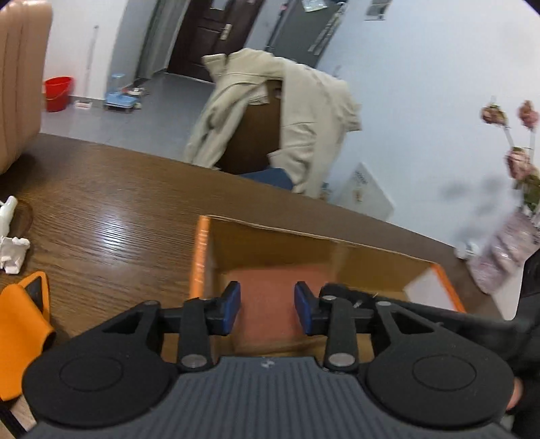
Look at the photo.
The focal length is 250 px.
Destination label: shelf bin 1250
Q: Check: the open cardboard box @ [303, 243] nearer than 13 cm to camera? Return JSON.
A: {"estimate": false}
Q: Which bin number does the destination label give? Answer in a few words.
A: 1250
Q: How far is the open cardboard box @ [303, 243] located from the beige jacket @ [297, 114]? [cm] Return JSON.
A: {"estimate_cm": 70.7}
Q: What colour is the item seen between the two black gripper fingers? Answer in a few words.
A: reddish brown
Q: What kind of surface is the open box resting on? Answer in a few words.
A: a brown wooden table
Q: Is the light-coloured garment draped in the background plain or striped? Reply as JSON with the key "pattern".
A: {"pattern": "plain"}
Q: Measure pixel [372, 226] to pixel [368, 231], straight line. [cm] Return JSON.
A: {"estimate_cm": 2.5}
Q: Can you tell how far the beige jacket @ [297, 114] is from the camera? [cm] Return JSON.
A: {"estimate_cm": 82.2}
